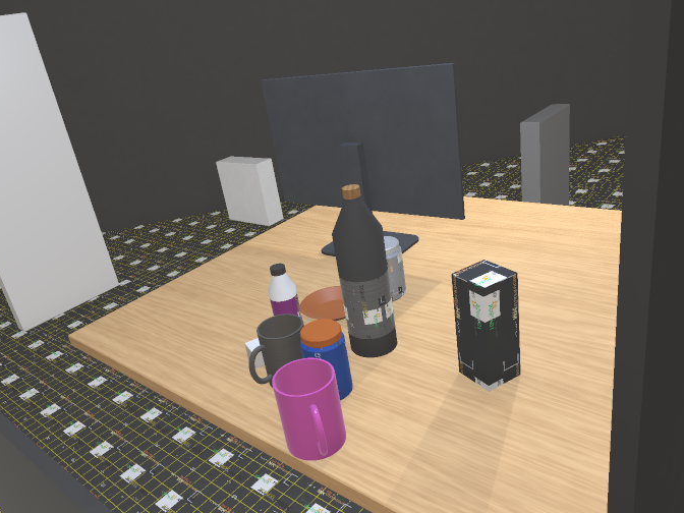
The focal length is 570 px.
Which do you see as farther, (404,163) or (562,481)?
(404,163)

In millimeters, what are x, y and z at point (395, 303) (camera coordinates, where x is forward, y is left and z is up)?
(1206, -112, -100)

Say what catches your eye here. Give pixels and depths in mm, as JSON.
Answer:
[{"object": "box", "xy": [487, 323], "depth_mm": 858}, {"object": "monitor", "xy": [371, 140], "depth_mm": 1357}, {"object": "plate", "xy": [324, 304], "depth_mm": 1239}, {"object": "jar", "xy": [328, 348], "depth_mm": 891}]

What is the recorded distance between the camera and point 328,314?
3.936 feet

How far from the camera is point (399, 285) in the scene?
1205 millimetres

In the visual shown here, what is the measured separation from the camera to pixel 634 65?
34.9 centimetres

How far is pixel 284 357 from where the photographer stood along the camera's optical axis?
3.126 ft

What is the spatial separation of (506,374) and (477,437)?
136 mm

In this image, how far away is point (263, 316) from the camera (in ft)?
4.07

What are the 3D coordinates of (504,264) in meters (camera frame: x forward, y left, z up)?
(1.299, -0.365, -0.017)

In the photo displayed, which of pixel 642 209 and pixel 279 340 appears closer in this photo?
pixel 642 209

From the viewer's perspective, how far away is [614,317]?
104.7 centimetres

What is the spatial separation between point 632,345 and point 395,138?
957 millimetres

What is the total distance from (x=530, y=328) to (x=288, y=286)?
454 mm

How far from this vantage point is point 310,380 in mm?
872

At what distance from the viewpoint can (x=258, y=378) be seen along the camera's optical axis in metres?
0.96

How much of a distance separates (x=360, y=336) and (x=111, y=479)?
4.227ft
